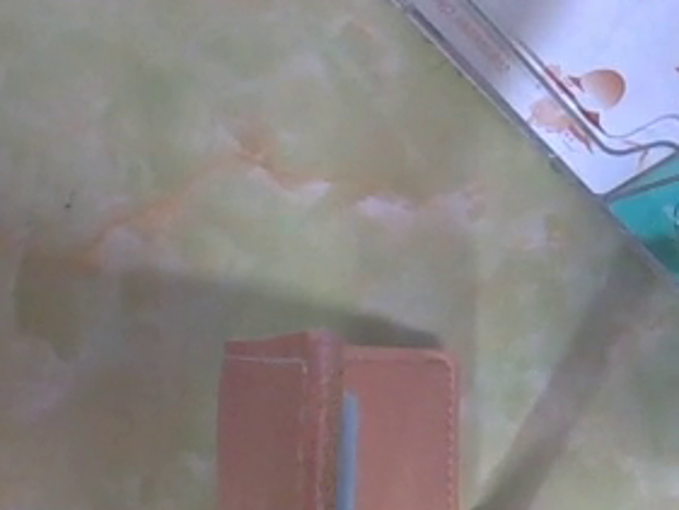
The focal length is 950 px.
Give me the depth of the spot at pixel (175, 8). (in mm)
195 millimetres
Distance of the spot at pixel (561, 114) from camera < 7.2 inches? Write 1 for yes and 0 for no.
0
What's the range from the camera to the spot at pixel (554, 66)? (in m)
0.242 metres
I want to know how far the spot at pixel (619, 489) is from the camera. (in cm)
27.0 centimetres
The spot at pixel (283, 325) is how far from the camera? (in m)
0.204 metres
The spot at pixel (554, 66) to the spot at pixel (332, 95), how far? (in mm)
61 millimetres
